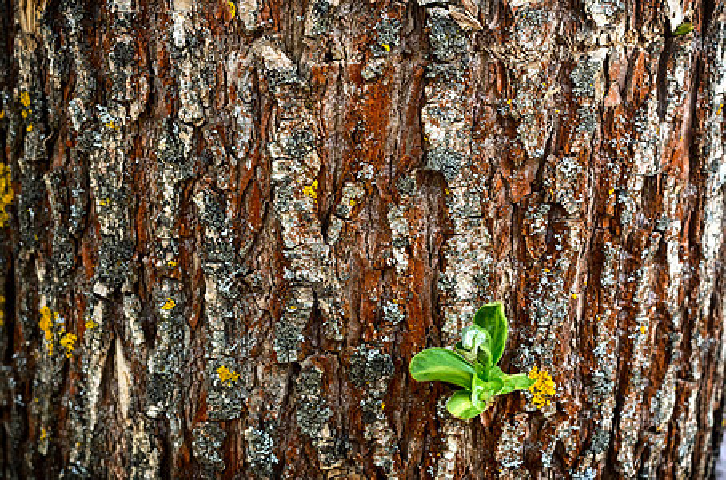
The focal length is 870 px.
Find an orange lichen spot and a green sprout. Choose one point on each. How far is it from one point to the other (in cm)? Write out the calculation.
Orange lichen spot: at (47, 327), depth ~ 45.5 cm
Green sprout: at (472, 365), depth ~ 39.5 cm
Offset in the image plane ~ 21.6 cm
Depth offset = 45.5 - 39.5 = 6.0 cm
Total distance = sqrt(offset in the image plane**2 + depth offset**2) = sqrt(21.6**2 + 6.0**2) = 22.4 cm
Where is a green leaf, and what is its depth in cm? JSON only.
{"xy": [442, 368], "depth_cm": 39.3}
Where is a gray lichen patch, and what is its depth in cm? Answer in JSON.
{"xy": [293, 325], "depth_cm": 41.3}
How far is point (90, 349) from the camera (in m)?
0.44
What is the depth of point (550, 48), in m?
0.40
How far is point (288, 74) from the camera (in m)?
0.40
